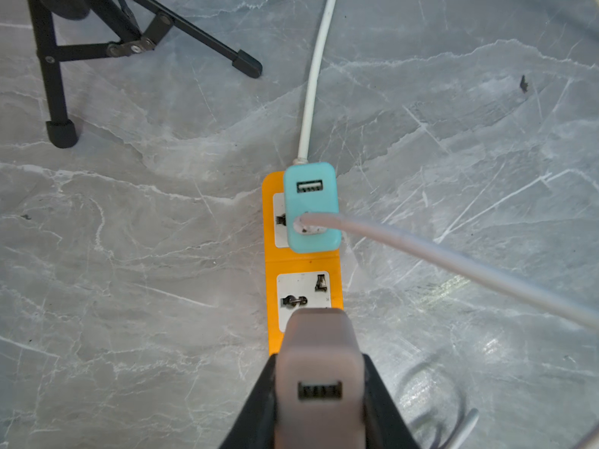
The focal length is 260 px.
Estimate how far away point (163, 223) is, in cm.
20.4
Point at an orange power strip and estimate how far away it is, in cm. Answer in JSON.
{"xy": [294, 269], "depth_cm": 16.4}
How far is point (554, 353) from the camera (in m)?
0.179
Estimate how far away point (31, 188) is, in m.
0.214
